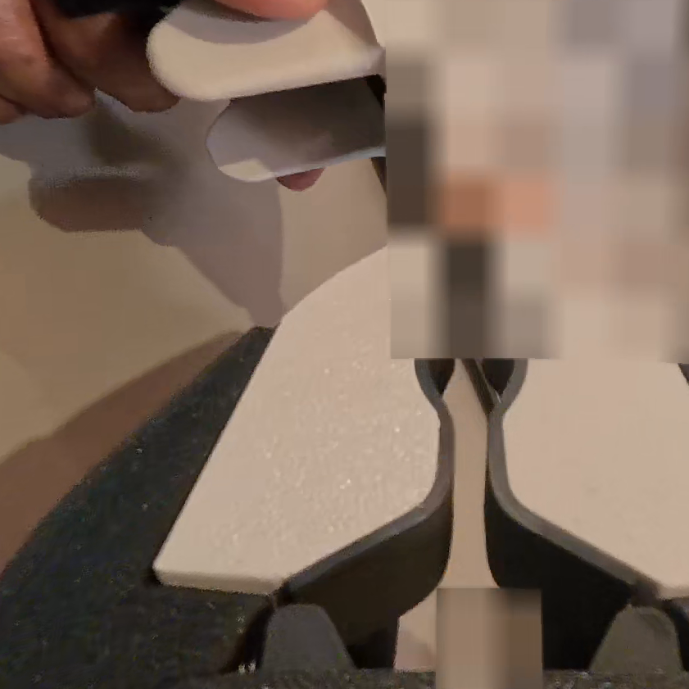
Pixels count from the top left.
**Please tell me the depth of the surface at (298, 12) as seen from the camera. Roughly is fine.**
5 inches

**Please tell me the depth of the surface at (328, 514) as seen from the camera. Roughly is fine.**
3 inches

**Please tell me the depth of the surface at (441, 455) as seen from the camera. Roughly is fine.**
3 inches

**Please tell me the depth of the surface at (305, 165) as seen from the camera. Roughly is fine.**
7 inches

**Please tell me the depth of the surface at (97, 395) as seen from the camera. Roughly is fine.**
7 inches

